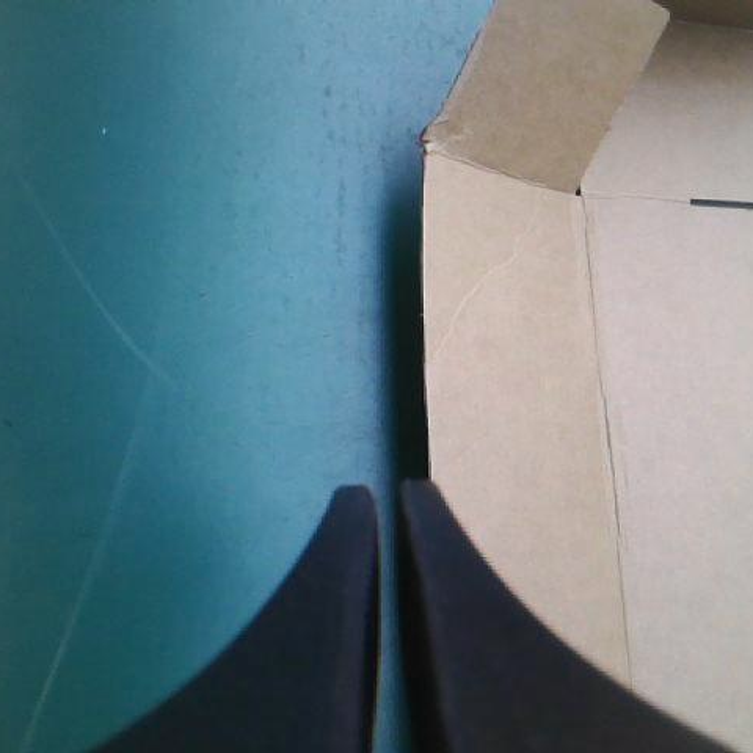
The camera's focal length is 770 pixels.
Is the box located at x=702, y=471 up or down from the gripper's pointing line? down
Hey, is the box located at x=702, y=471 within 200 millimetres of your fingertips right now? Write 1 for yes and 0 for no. 0
